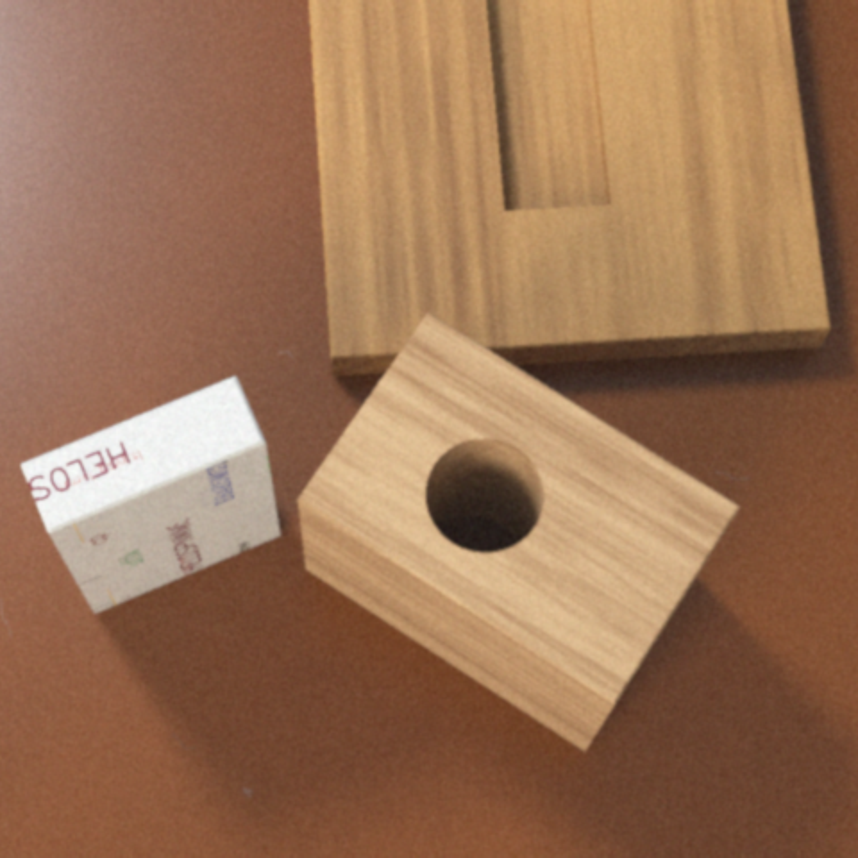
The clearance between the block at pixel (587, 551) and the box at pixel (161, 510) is 0.4 inches.
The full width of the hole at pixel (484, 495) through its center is 1.0 inches.
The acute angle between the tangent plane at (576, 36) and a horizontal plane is 0 deg.
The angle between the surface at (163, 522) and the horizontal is 90 deg.
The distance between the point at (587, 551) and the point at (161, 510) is 3.8 inches.
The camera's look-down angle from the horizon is 73 deg.
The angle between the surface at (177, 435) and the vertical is 90 deg.
